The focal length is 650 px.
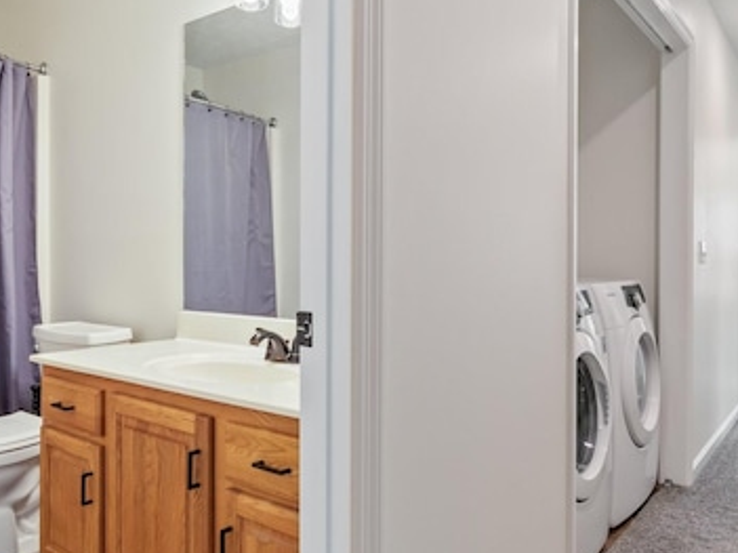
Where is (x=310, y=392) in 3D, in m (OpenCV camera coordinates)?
(-0.10, 0.19, 1.10)

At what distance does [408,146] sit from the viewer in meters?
1.16

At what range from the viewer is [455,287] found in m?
1.29

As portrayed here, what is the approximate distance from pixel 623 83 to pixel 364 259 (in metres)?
2.75

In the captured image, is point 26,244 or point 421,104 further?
point 26,244

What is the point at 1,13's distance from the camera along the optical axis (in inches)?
132

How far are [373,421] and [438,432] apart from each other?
0.71 feet

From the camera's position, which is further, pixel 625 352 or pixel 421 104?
pixel 625 352

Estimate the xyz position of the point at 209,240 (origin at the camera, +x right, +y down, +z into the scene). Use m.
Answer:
(-0.62, -0.14, 2.48)

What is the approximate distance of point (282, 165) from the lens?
7.45ft

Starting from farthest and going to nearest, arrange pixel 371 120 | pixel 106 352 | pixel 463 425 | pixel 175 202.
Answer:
pixel 175 202, pixel 106 352, pixel 463 425, pixel 371 120

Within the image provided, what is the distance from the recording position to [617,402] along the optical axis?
2482mm

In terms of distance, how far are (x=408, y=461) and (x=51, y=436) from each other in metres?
1.32

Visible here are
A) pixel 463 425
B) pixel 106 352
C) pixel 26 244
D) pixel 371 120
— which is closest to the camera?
pixel 371 120

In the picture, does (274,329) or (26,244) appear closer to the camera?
(274,329)

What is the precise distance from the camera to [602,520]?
7.90 feet

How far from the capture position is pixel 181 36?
2.48m

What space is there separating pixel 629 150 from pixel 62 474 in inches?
113

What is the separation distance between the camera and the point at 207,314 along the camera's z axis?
2412 mm

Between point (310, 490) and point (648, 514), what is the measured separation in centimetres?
218

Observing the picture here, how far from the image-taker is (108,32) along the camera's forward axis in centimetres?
278

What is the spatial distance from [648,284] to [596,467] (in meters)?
1.26

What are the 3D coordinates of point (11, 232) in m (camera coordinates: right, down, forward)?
(-1.64, -0.20, 2.91)
